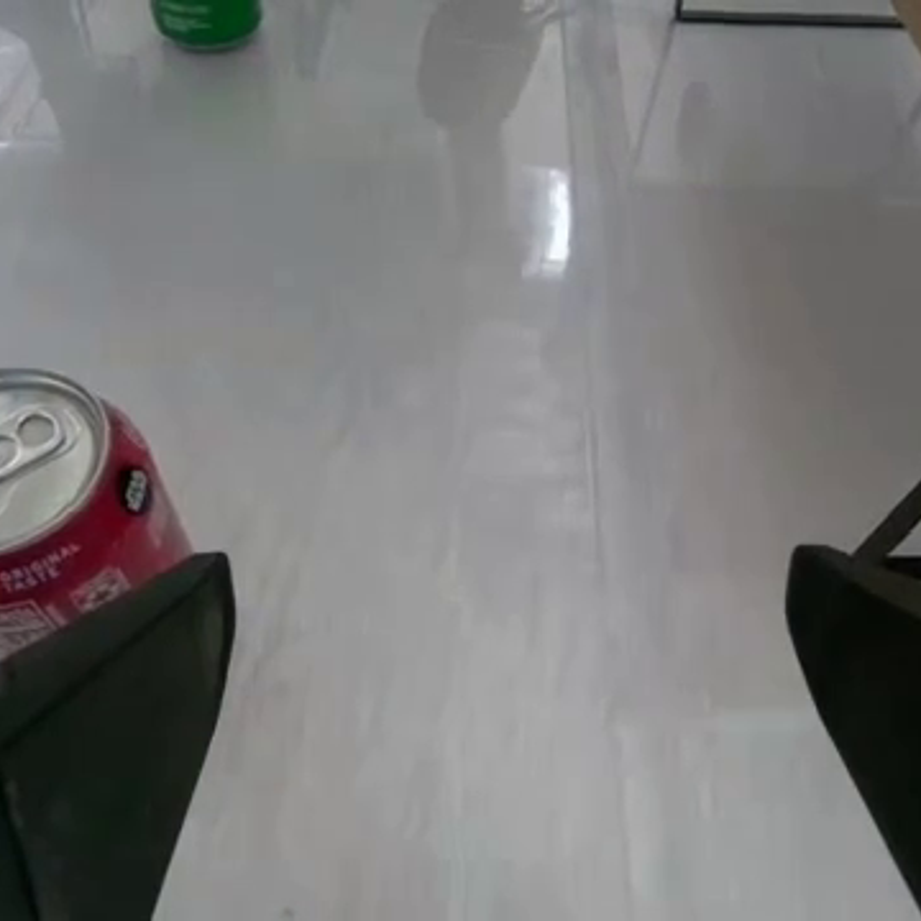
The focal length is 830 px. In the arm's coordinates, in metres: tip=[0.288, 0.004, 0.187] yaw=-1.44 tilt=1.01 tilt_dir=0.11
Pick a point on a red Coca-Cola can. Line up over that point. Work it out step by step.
Red Coca-Cola can: at (31, 523)
Where the gripper would land: (449, 890)
Gap right in the picture ≈ -0.101 m
Gap up in the picture ≈ 0.053 m
Picture right, in the arm's axes = (cos(yaw), sin(yaw)) = (cos(-1.44), sin(-1.44)) = (0.130, -0.991)
Picture up, in the arm's axes = (-sin(yaw), cos(yaw)) = (0.991, 0.130)
Move = gap right × picture right + gap up × picture up = -0.101 × (0.130, -0.991) + 0.053 × (0.991, 0.130) = (0.039, 0.107) m
Goal = tip + move = (0.288, 0.004) + (0.039, 0.107) = (0.327, 0.111) m
Distance to move = √(0.039² + 0.107²) = 0.114 m
Already lined up (within 0.02 m)? 0.114 ≥ 0.02, so no
